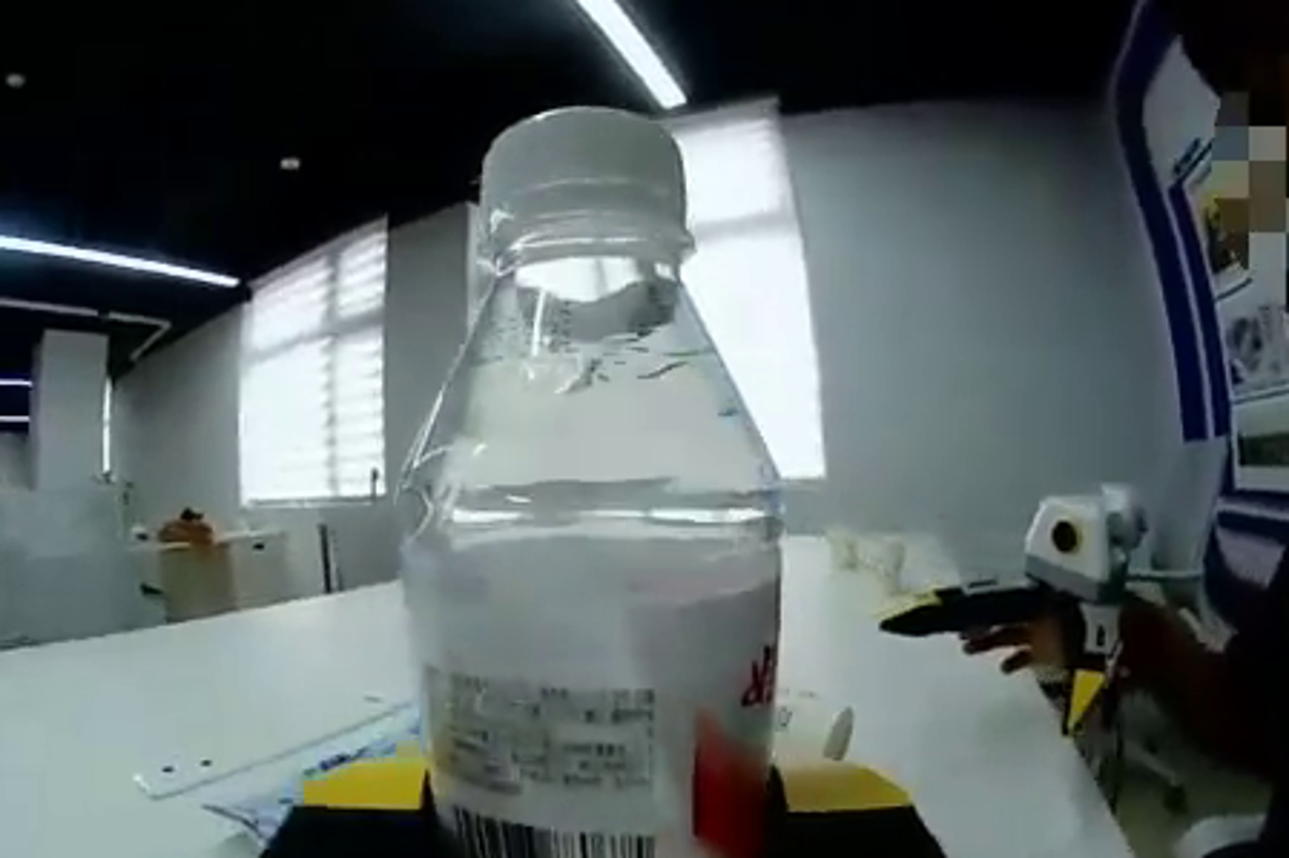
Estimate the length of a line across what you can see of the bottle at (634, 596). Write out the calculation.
True size ≈ 5.0 cm
Edges: (406, 596), (776, 596)
Size in pixels = 776 - 406 = 370 px
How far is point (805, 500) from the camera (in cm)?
237.8
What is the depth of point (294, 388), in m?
3.743
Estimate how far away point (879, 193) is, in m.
2.193
